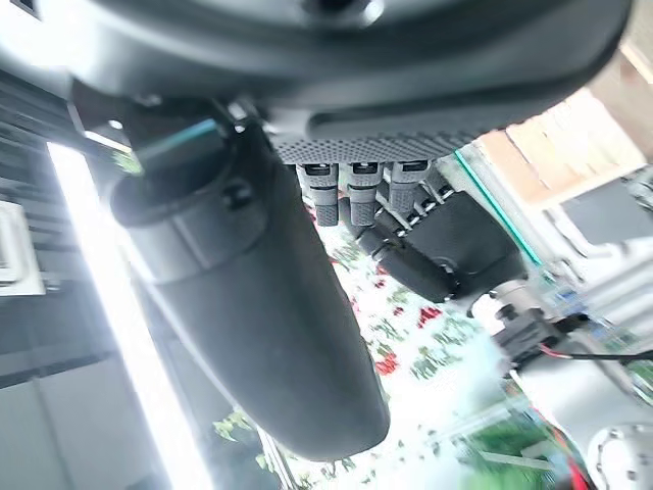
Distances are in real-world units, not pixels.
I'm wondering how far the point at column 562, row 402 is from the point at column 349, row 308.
About 0.308 m.
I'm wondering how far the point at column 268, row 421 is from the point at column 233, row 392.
About 0.013 m.
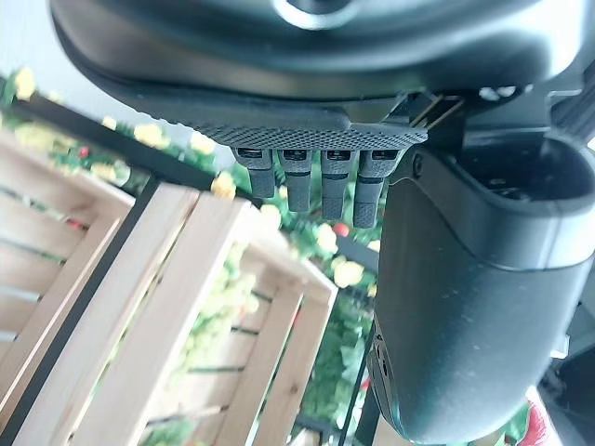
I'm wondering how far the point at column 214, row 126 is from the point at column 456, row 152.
About 0.052 m.
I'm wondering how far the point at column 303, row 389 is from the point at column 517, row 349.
About 0.659 m.
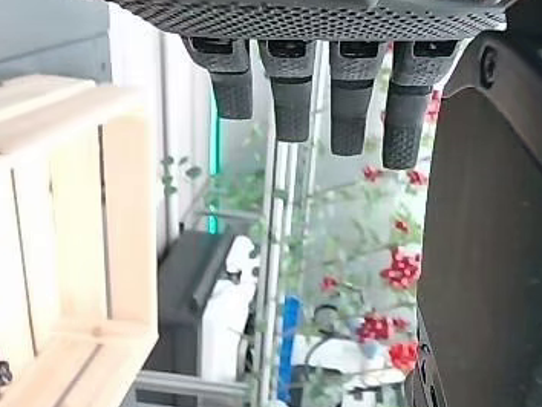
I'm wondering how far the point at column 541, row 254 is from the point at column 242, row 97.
About 0.120 m.
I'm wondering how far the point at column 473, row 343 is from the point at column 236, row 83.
About 0.106 m.
